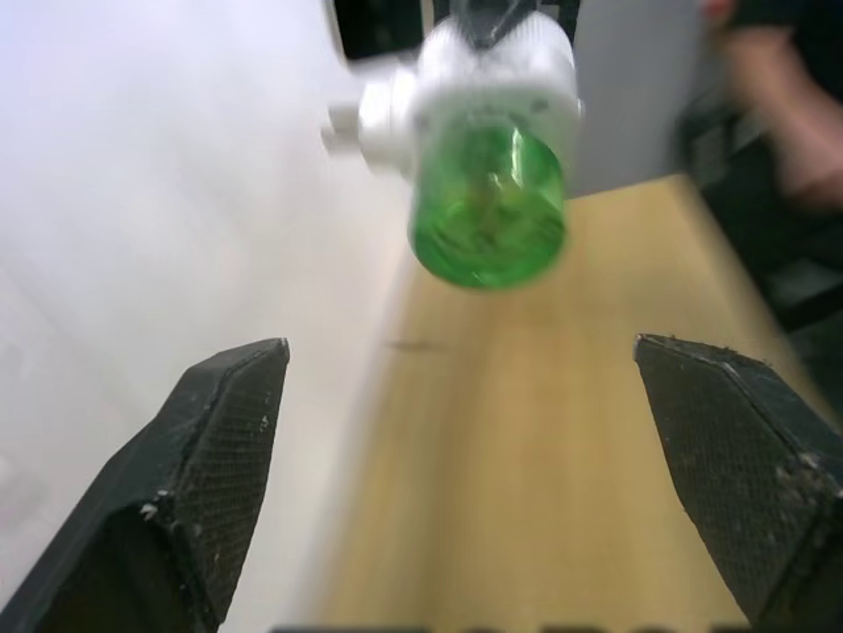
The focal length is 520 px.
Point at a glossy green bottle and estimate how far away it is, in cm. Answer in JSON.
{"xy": [488, 227], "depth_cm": 14.3}
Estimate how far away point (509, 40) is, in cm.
13.8
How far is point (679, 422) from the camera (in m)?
0.087
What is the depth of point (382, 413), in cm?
40.8
